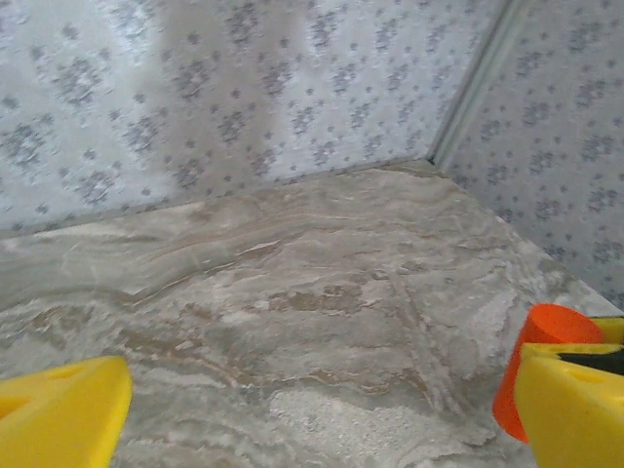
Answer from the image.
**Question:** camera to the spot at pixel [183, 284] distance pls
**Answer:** approximately 42.7 centimetres

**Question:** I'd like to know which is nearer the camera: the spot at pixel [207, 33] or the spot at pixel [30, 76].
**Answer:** the spot at pixel [30, 76]

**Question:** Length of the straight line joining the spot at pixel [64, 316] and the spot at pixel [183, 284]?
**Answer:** approximately 11.5 centimetres

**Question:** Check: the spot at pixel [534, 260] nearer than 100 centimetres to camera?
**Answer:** yes

